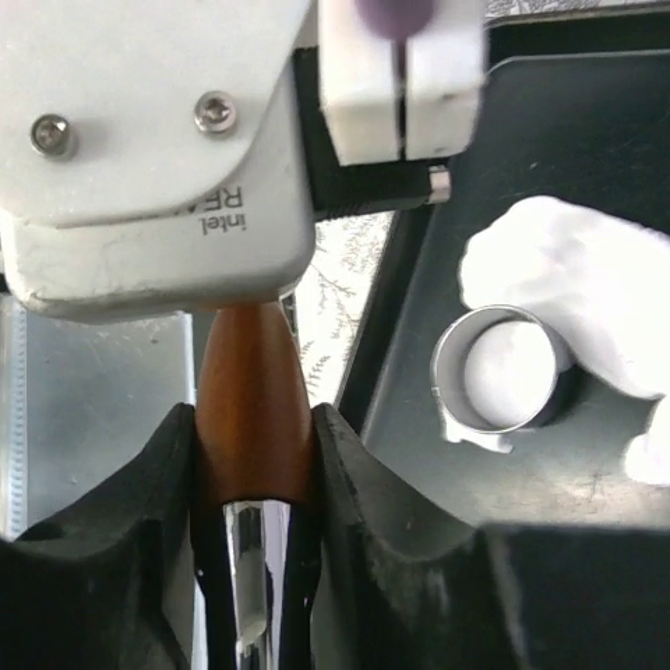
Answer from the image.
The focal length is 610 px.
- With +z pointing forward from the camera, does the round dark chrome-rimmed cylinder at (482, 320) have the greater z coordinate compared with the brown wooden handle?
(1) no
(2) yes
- 2
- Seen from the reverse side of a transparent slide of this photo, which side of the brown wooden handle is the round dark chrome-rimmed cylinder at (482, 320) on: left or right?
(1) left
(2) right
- 1
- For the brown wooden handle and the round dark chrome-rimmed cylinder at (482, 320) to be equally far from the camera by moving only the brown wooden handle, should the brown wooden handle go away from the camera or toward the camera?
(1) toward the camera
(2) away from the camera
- 2
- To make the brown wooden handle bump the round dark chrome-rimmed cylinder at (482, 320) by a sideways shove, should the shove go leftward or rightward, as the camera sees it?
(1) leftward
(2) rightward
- 2
